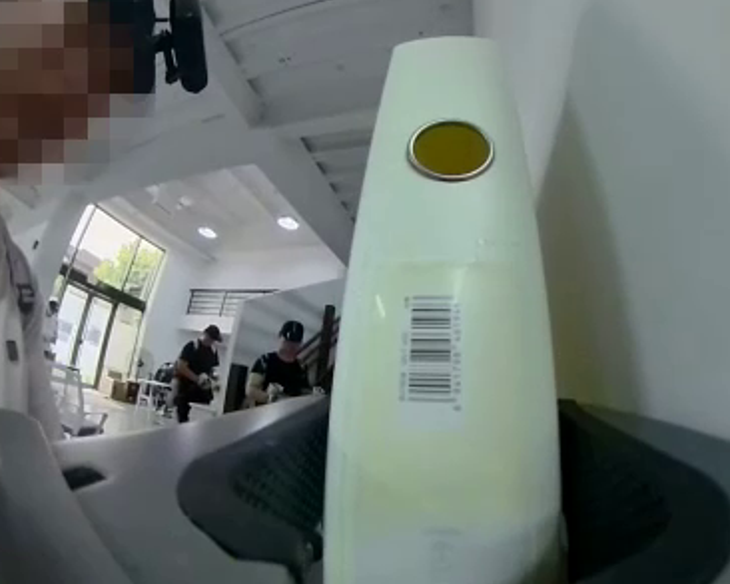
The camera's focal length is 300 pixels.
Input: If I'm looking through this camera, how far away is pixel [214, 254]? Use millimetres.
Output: Around 9346 millimetres
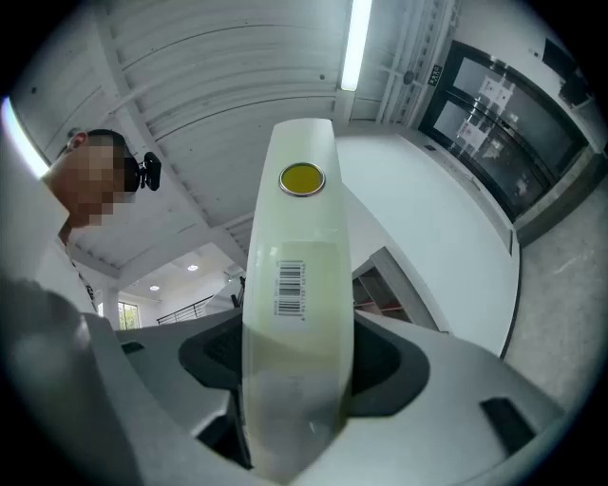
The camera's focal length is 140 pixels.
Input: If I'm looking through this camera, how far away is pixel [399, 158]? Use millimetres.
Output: Around 1146 millimetres
